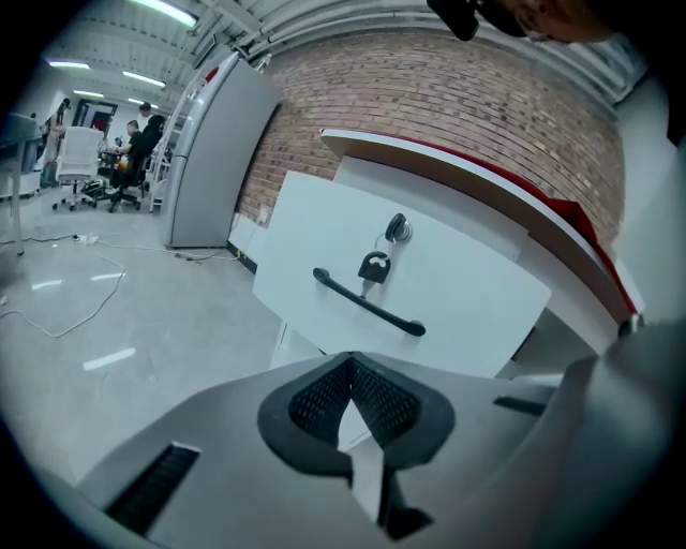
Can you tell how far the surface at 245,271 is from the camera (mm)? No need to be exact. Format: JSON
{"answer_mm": 1146}

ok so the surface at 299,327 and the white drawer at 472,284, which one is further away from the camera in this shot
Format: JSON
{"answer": "surface at 299,327"}

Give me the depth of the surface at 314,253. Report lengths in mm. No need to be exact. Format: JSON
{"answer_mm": 165}

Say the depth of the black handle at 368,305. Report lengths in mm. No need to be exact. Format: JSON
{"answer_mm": 135}

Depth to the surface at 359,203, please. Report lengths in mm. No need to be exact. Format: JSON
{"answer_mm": 143}

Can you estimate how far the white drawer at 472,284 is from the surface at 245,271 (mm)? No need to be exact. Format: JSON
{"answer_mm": 1353}

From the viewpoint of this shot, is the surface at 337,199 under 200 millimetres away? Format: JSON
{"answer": true}

